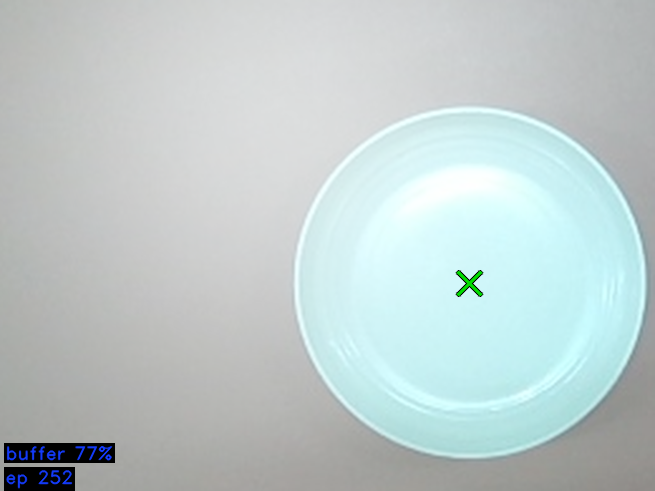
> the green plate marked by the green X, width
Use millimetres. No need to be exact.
198 mm
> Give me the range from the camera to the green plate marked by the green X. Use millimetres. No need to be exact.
570 mm
